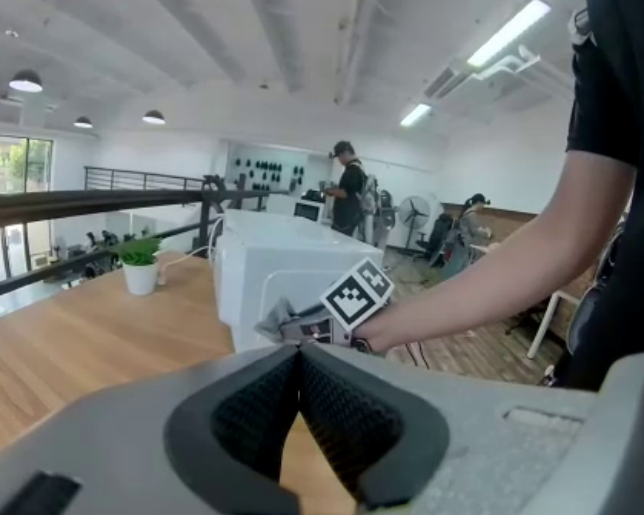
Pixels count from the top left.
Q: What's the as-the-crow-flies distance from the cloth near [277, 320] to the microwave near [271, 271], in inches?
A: 3.5 in
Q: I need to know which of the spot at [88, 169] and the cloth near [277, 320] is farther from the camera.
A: The spot at [88, 169]
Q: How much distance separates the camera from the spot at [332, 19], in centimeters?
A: 224.0 cm
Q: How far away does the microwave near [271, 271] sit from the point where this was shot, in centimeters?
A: 40.3 cm
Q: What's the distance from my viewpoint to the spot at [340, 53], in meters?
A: 2.876 m
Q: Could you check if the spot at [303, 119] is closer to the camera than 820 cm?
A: Yes
